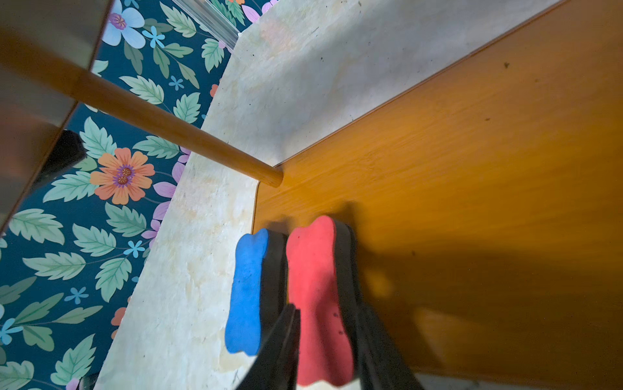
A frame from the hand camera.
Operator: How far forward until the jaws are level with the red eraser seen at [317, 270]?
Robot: 0.8 inches
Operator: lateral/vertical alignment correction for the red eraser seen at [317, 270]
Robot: Left: 0.1 inches, up: 0.2 inches
